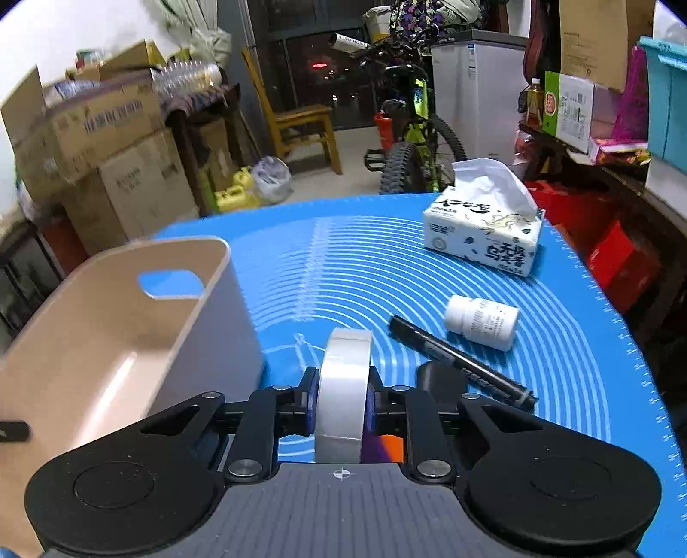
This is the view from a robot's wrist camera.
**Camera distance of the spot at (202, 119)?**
119.9 centimetres from the camera.

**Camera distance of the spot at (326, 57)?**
227.9 centimetres from the camera.

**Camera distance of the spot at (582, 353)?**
23.1 centimetres from the camera.

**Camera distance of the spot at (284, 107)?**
254.2 centimetres from the camera.

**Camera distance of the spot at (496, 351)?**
25.2 centimetres from the camera.

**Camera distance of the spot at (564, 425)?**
18.9 centimetres from the camera.

